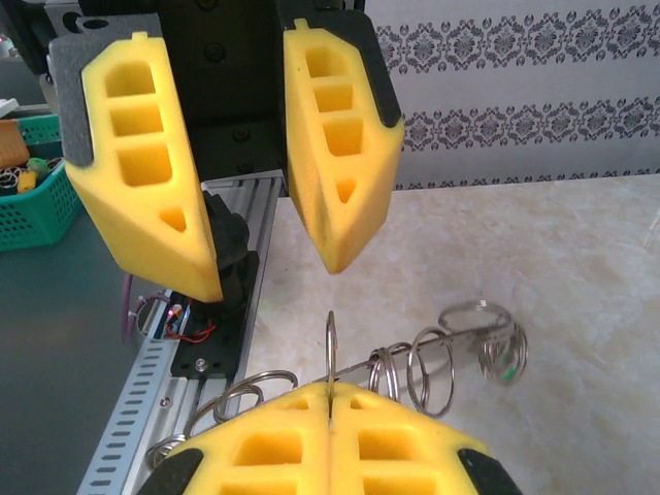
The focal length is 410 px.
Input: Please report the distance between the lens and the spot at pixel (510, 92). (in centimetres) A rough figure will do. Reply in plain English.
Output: The range from the camera to the spot at pixel (510, 92) is 64 centimetres.
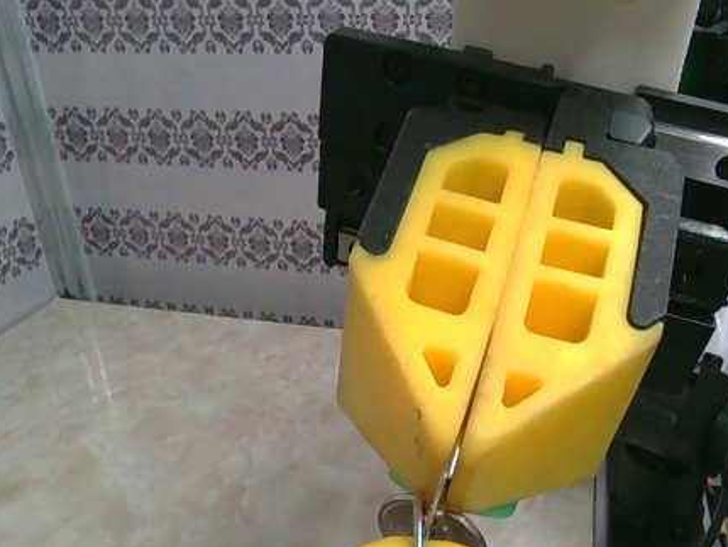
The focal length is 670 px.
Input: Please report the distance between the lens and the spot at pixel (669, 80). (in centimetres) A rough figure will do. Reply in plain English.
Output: The range from the camera to the spot at pixel (669, 80) is 14 centimetres.
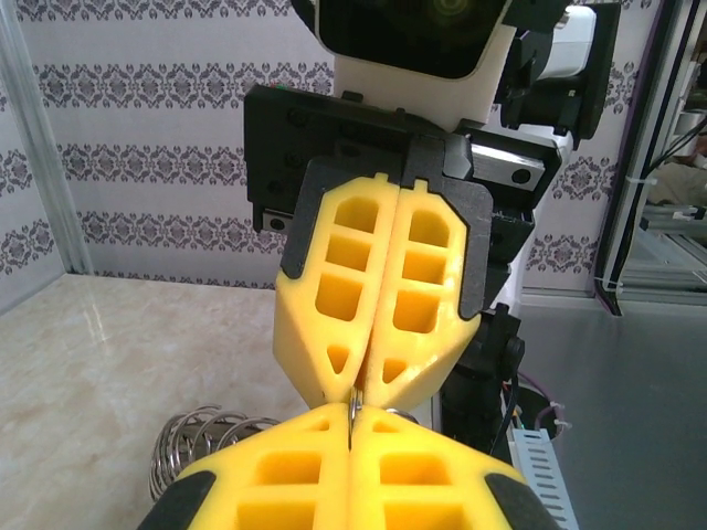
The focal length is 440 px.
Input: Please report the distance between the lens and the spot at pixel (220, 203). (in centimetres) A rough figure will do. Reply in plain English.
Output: The range from the camera to the spot at pixel (220, 203) is 81 centimetres.
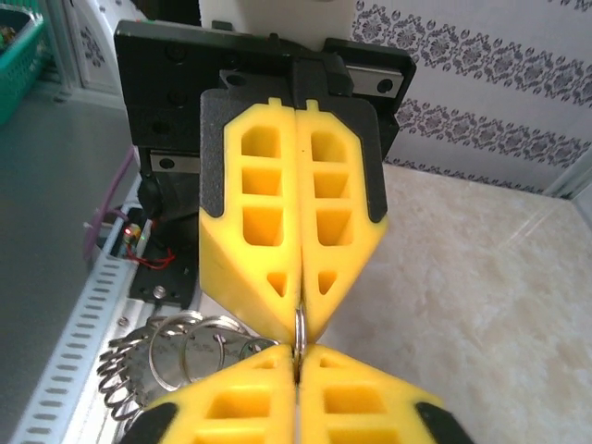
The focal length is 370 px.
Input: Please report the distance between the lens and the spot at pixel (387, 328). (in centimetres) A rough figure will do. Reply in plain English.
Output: The range from the camera to the spot at pixel (387, 328) is 46 centimetres.
